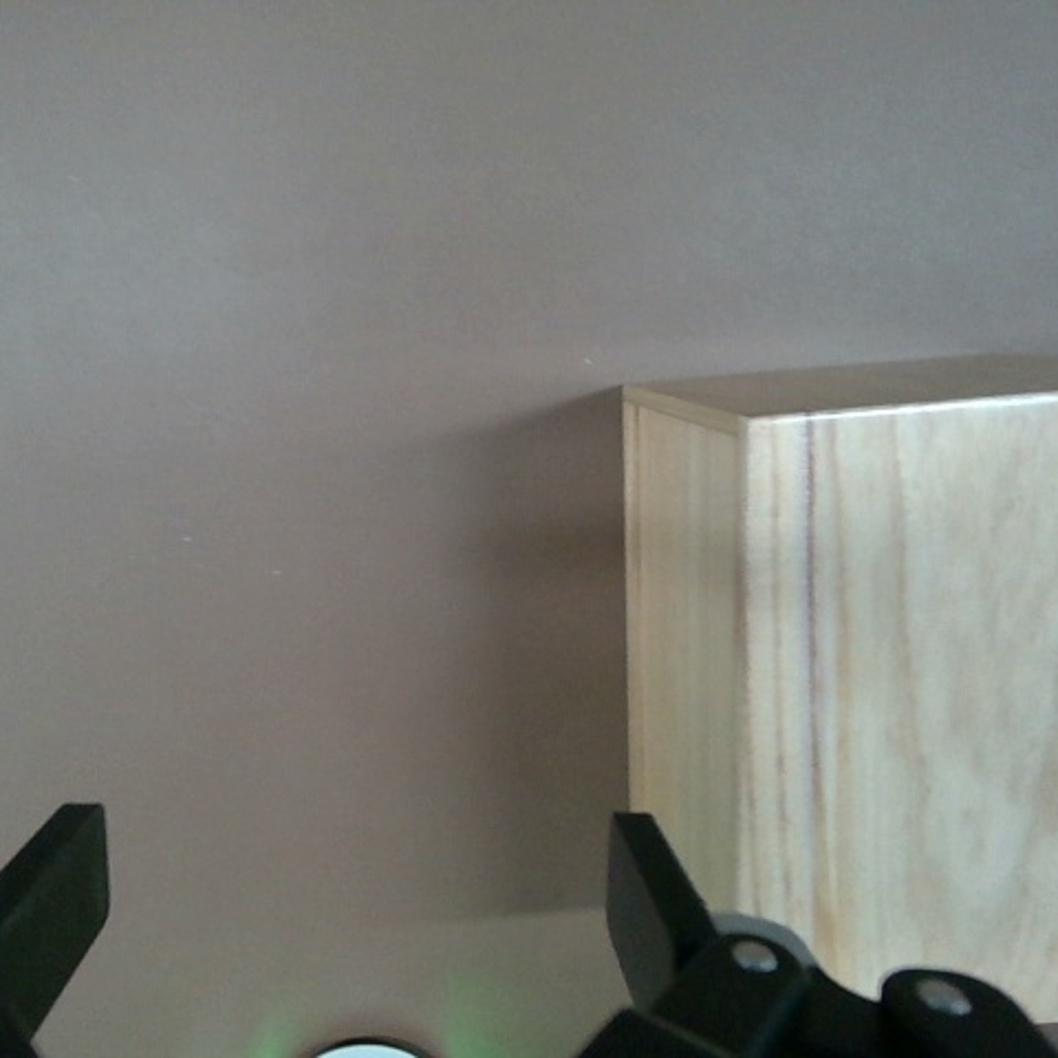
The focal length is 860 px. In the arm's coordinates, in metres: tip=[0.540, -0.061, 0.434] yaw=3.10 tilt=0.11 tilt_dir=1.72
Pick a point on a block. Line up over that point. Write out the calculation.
Block: pixel (869, 549)
Spot straight below the gripper: (383, 503)
Offset right in the image ≈ 0.226 m
Offset up in the image ≈ 0.006 m, ignoring height (the point only appears below the landing spot because of the viewpoint)
Image right, in the arm's axes = (cos(yaw), sin(yaw)) = (cos(3.10), sin(3.10)) = (-0.999, 0.042)
Image up, in the arm's axes = (-sin(yaw), cos(yaw)) = (-0.042, -0.999)
Move = offset right × image right + offset up × image up = 0.226 × (-0.999, 0.042) + 0.006 × (-0.042, -0.999) = (-0.226, 0.003) m
New position = tip + move = (0.540, -0.061) + (-0.226, 0.003) = (0.314, -0.058) m
Length of the move = √((-0.226)² + 0.003²) = 0.226 m
Lined up to begin with (within 0.02 m)? 0.226 ≥ 0.02, so no
